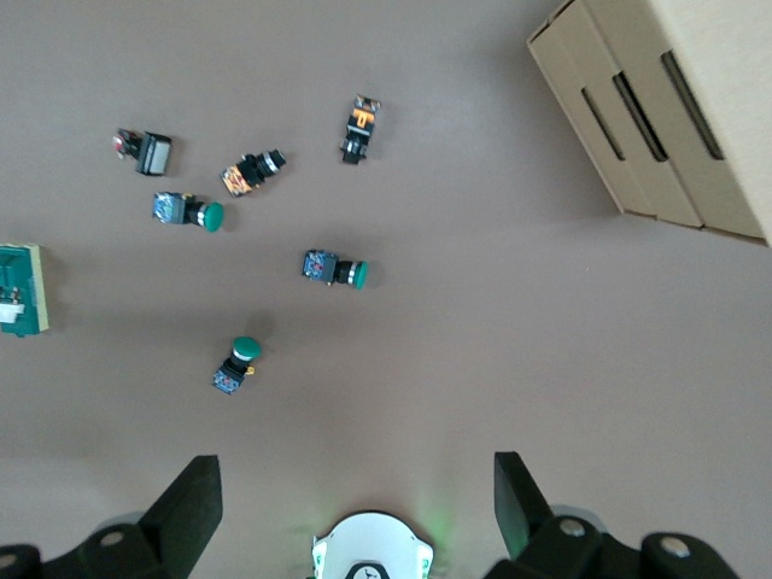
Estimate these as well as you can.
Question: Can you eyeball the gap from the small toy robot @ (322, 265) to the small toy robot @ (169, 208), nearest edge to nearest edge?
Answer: 11.4 centimeters.

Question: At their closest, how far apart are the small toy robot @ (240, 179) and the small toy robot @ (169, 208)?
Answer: 2.2 centimeters.

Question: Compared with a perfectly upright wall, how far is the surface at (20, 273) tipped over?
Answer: 21°.

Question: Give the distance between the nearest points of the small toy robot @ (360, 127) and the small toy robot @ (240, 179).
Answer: 7.1 centimeters.

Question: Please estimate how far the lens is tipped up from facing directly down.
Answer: 15°.

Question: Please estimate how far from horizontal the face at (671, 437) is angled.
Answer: 0°.

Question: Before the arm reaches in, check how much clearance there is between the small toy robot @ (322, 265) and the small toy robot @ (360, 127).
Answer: 11.2 centimeters.

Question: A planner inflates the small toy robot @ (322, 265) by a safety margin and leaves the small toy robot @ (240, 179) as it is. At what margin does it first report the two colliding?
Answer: 9.8 centimeters.

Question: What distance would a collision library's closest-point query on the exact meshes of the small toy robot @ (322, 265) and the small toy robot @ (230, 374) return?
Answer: 12.2 centimeters.

